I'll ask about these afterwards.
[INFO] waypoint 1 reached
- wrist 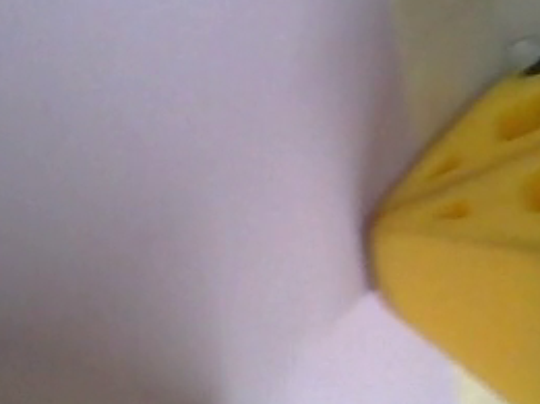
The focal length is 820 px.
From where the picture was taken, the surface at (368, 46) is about 11.5 cm away.
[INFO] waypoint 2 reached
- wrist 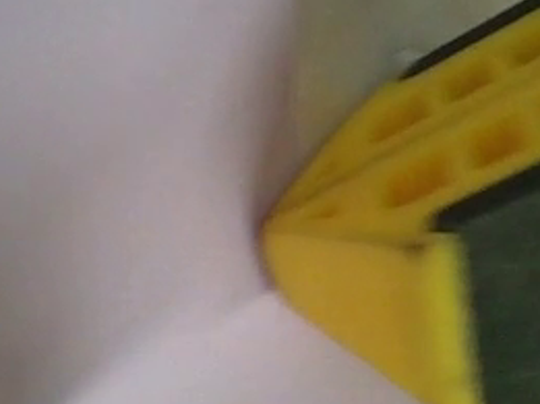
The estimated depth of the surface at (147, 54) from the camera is 11.4 cm.
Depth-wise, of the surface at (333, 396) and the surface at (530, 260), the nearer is the surface at (530, 260).
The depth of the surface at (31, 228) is 10.4 cm.
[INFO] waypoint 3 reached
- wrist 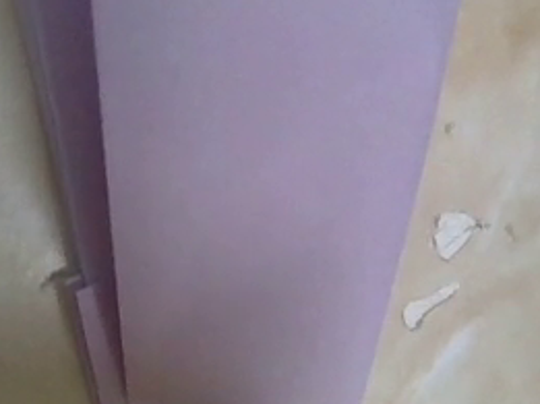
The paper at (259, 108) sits 8.0 cm from the camera.
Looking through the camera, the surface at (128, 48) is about 7.1 cm away.
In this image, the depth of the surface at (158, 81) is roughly 7.3 cm.
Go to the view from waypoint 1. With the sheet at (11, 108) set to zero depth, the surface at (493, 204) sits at 2.8 cm.
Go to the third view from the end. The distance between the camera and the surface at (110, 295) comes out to 9.3 cm.
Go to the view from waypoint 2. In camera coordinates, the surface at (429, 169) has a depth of 11.7 cm.
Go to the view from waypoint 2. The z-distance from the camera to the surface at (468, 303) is 10.5 cm.
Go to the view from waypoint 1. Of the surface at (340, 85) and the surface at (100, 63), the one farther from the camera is the surface at (340, 85).
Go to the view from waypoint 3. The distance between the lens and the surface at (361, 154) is 9.1 cm.
